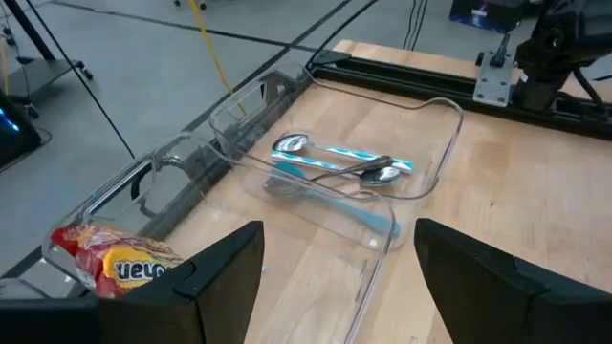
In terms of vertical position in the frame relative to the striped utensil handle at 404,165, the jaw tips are further down.
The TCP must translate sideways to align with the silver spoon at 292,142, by 3.6 cm left.
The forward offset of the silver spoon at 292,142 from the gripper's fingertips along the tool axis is 34.8 cm.
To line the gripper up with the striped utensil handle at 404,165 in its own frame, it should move 11.7 cm right and 7.3 cm down.
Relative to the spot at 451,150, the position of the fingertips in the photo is lower.
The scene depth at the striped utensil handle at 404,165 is 41.1 cm.
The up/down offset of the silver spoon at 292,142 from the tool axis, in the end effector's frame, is 5.5 cm down.
